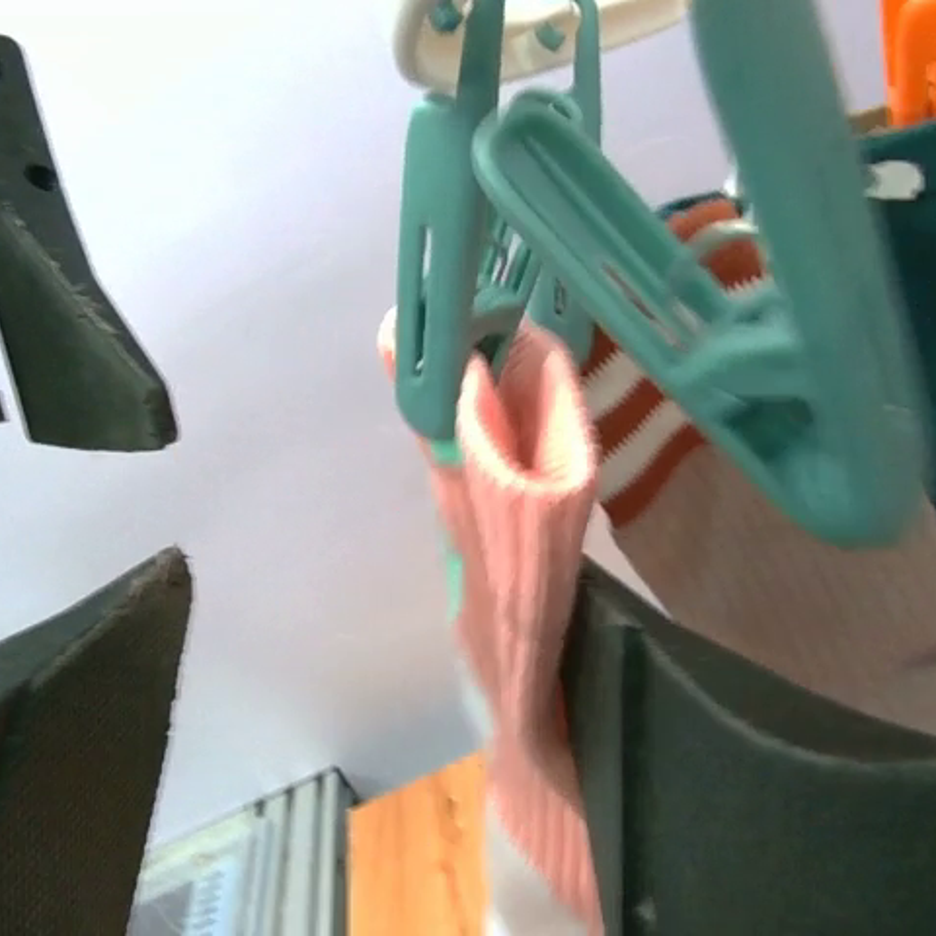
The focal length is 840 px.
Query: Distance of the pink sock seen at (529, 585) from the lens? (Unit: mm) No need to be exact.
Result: 115 mm.
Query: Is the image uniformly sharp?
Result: No, the image is soft, with noticeable blur in several areas.
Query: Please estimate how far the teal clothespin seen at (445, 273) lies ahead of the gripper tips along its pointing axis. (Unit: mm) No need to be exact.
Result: 22 mm.
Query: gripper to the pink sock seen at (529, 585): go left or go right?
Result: Right.
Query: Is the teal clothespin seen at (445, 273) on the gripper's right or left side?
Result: Right.
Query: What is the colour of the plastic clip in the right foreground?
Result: Teal green
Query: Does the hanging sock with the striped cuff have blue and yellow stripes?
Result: No, the stripes on its cuff are rust-red and white.
